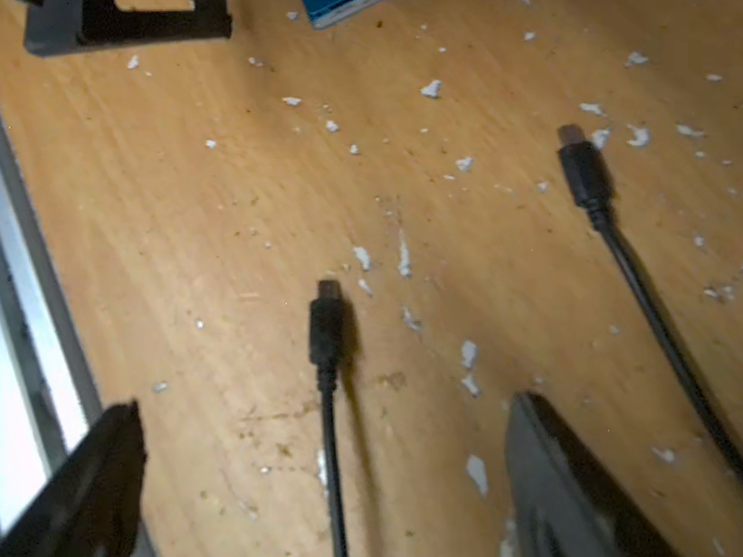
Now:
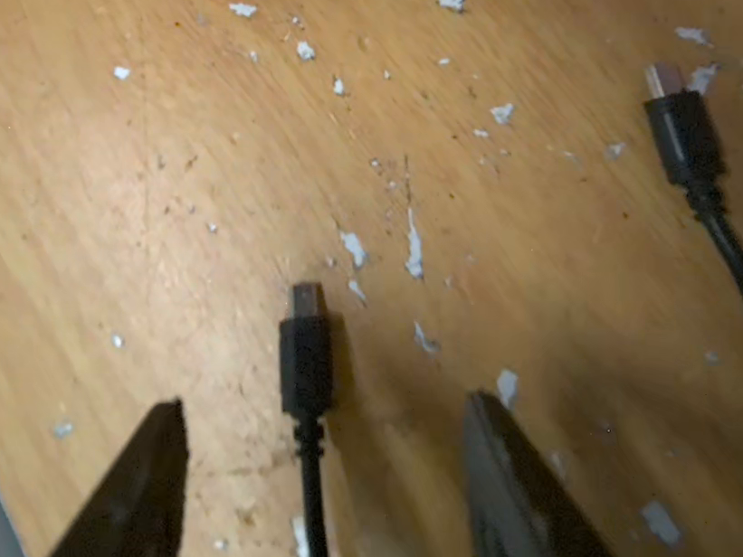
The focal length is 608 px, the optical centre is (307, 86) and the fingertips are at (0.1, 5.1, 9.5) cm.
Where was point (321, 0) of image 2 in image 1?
[343, 93]
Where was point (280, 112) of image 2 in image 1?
[314, 167]
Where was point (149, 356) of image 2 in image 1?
[221, 334]
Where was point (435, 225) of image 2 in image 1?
[418, 240]
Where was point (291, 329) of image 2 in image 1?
[315, 307]
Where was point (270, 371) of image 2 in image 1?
[303, 343]
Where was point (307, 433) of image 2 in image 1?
[325, 385]
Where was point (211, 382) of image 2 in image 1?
[263, 352]
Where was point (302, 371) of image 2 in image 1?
[322, 339]
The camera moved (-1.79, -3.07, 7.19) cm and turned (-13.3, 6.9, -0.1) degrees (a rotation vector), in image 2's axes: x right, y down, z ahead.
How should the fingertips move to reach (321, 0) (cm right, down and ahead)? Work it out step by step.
In image 1: (343, 93)
Lens distortion: small
With the camera's turn undone = (343, 93) rotated by (13.3, -6.9, 0.1) degrees = (269, -51)
Shift in x = 269 − 321 = -52 px
Pixels from centre = 269 − 307 = -38 px
Depth = (focal length × move right − pixels from centre × move ahead) ÷ shift = (608 × (-1.79) − (-38) × 7.19) ÷ (-52) = (-1088.32 − (-273.22)) ÷ (-52) = -815.1 ÷ (-52) = 15.7 cm
Right of the camera = (x − centre x) × depth ÷ focal length = (321 − 307) × 15.7 ÷ 608 = 0.4 cm
Down from the camera = (y − centre y) × depth ÷ focal length = (0 − 86) × 15.7 ÷ 608 = -2.2 cm
From the fingertips = (right, down, depth) − fingertips = (0.4, -2.2, 15.7) − (0.1, 5.1, 9.5) = (0.3, -7.3, 6.2) cm
Would closing now pinch that exact spot? no
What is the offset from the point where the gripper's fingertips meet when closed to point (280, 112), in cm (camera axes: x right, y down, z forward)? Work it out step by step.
In image 1: (314, 167)
Lens distortion: small, but non-square pixels can throw off triangulation
Depth by eye ≈ 15.2 cm
Right of the camera = (x − centre x) × depth ÷ focal length = (280 − 307) × 15.2 ÷ 608 = -0.7 cm
Down from the camera = (y − centre y) × depth ÷ focal length = (112 − 86) × 15.2 ÷ 608 = 0.7 cm
From the fingertips = (right, down, depth) − fingertips = (-0.7, 0.7, 15.2) − (0.1, 5.1, 9.5) = (-0.8, -4.4, 5.7) cm
Would closing now pinch that exact spot? no
